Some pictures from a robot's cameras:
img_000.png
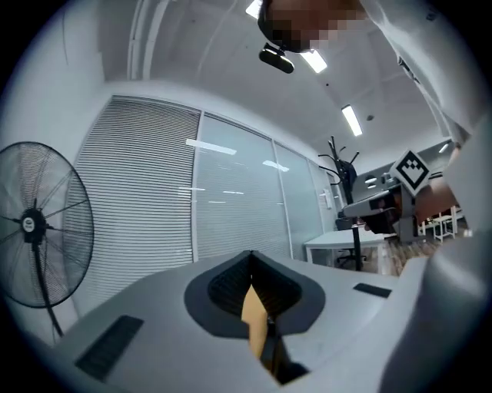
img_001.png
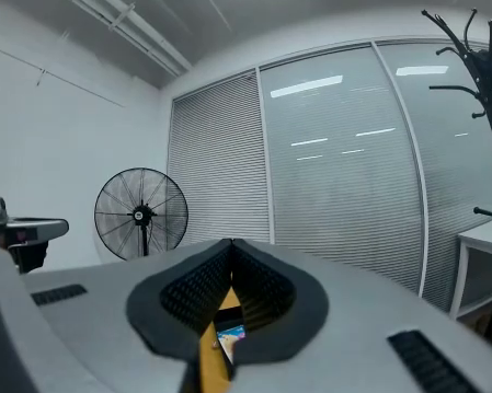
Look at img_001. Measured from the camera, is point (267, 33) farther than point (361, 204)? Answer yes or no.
Yes.

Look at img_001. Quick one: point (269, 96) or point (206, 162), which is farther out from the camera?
Point (206, 162).

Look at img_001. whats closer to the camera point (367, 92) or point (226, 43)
Point (367, 92).

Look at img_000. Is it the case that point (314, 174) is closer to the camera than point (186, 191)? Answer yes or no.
No.

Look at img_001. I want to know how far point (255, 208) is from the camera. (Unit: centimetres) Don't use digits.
One hundred twenty-nine centimetres.

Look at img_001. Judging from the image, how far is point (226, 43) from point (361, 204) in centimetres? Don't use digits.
Two hundred ten centimetres.

